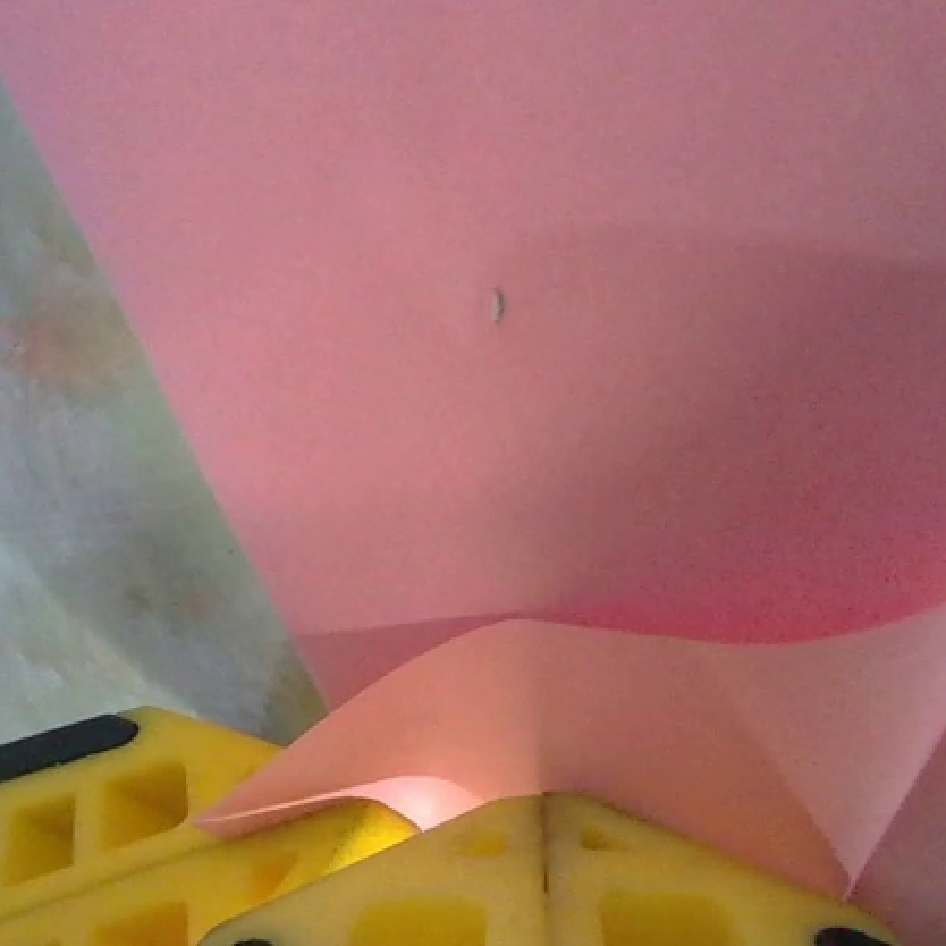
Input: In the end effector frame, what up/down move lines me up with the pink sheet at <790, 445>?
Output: Up 2.0 in.
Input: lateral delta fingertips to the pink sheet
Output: Right 0.6 in.
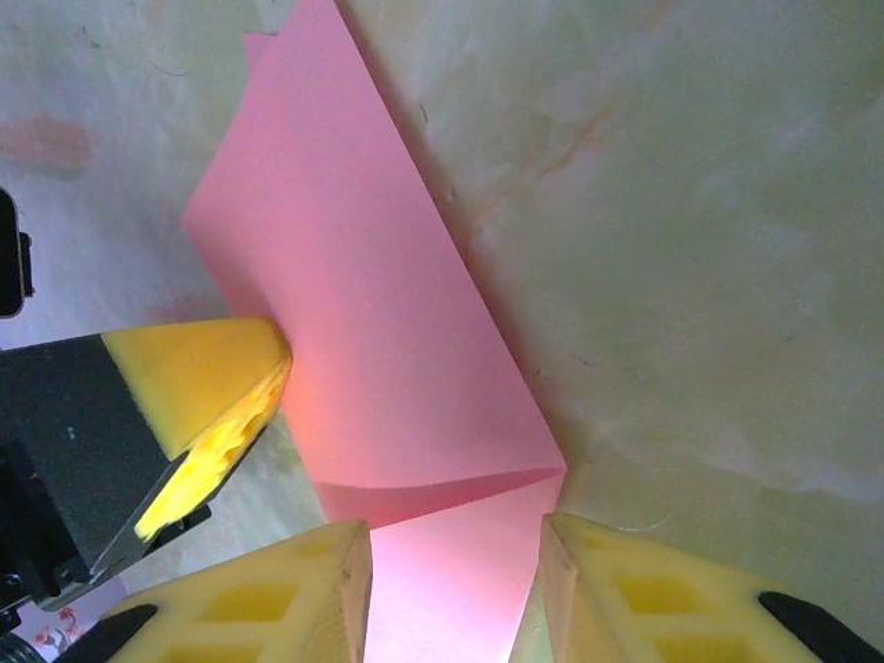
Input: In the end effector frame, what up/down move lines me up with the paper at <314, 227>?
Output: Up 1.6 in.
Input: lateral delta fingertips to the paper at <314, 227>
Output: Left 1.3 in.
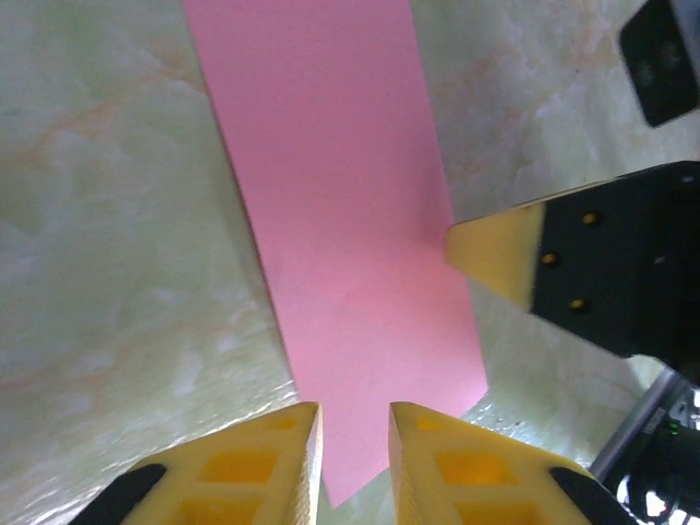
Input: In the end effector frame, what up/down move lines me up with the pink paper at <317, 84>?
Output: Up 2.1 in.
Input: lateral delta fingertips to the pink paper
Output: Left 0.6 in.
